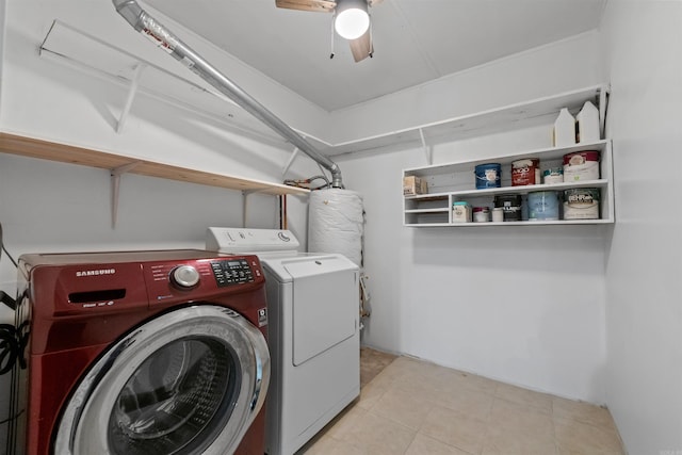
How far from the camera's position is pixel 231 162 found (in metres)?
2.12

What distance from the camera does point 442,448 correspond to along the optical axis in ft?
4.81

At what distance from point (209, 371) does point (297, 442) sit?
0.61 metres

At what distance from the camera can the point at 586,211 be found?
1633 mm

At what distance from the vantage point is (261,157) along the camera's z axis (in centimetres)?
235

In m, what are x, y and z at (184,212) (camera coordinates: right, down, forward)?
(-1.02, -0.10, 1.83)

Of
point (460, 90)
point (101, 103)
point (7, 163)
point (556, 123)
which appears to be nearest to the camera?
point (7, 163)

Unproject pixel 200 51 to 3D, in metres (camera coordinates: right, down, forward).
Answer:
(-0.98, -1.22, 1.94)

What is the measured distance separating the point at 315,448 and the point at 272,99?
8.32 feet

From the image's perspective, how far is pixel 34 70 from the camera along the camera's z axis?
131 centimetres

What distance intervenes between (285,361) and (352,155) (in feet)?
6.87

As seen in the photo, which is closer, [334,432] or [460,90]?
[334,432]

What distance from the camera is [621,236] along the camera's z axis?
1417 millimetres

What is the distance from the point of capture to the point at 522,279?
204cm

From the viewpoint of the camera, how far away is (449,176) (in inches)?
92.0

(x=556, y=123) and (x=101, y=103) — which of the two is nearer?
(x=101, y=103)

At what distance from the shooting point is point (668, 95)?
3.02 ft

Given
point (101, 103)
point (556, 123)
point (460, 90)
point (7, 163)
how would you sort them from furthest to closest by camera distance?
point (460, 90) → point (556, 123) → point (101, 103) → point (7, 163)

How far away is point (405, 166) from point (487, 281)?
1.19 m

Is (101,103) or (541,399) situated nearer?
(101,103)

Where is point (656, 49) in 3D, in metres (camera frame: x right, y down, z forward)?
(1.13, -0.63, 0.99)

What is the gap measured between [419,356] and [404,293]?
56 cm

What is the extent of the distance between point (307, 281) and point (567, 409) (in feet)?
6.01
